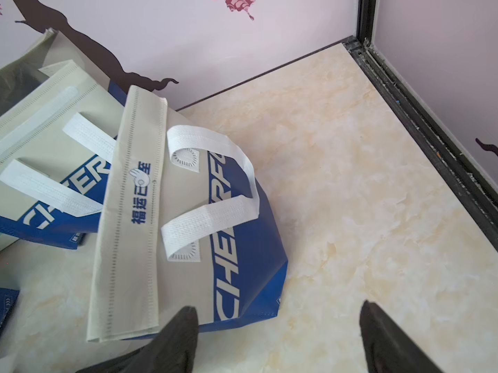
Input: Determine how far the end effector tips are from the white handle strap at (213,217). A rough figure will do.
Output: About 13 centimeters from the white handle strap at (213,217).
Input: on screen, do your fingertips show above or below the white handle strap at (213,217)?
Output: In the picture, the fingertips are below the white handle strap at (213,217).
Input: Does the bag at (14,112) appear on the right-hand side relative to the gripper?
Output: No.
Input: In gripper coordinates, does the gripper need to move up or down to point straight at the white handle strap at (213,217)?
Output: For pointing at the white handle strap at (213,217), the required vertical shift in gripper coordinates is down.
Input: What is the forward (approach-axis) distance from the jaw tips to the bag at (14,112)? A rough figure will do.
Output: Roughly 21 centimeters.
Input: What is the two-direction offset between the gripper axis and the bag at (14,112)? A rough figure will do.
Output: The in-plane displacement from the gripper axis to the bag at (14,112) amounts to 30 centimeters left and 4 centimeters up.
